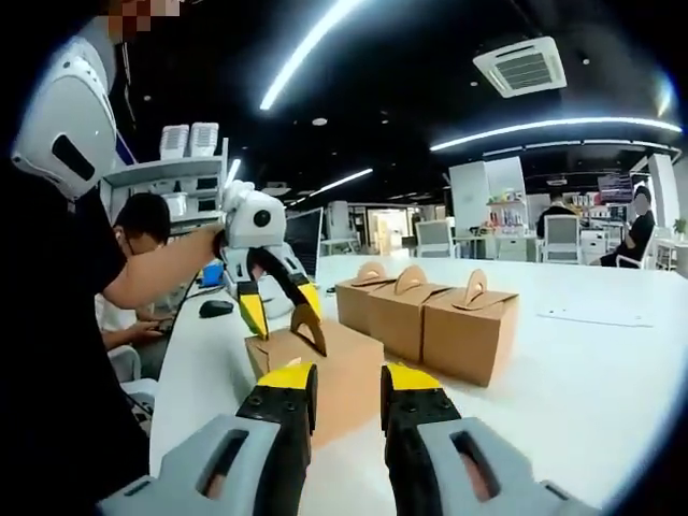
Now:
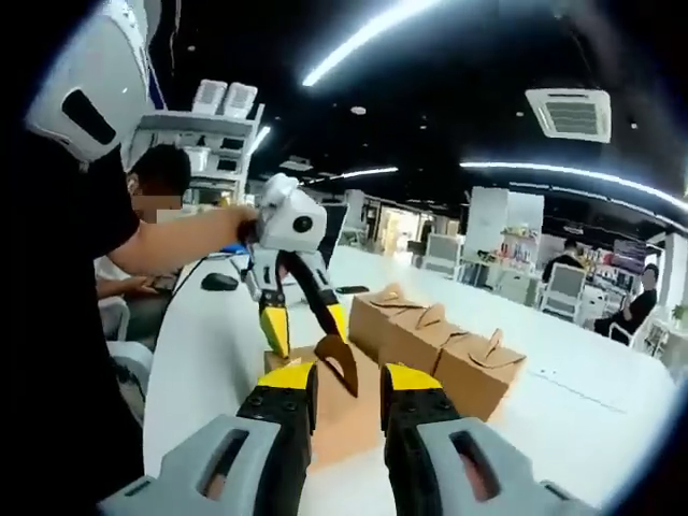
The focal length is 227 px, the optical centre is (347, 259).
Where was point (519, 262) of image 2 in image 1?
[512, 227]
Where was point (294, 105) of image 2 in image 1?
[256, 132]
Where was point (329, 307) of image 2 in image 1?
[300, 287]
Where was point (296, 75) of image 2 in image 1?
[252, 101]
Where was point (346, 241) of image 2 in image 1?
[340, 251]
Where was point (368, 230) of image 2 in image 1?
[359, 237]
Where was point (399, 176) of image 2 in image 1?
[375, 177]
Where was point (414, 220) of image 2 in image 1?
[402, 216]
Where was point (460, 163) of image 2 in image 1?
[430, 148]
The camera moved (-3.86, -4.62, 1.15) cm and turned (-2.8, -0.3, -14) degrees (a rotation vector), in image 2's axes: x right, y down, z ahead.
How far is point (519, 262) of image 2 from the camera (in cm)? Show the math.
In image 1: (512, 227)
Lens distortion: too large to triangulate
Depth ≈ 273.4 cm
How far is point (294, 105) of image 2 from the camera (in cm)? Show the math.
In image 1: (256, 132)
Lens distortion: too large to triangulate
Depth ≈ 282.1 cm
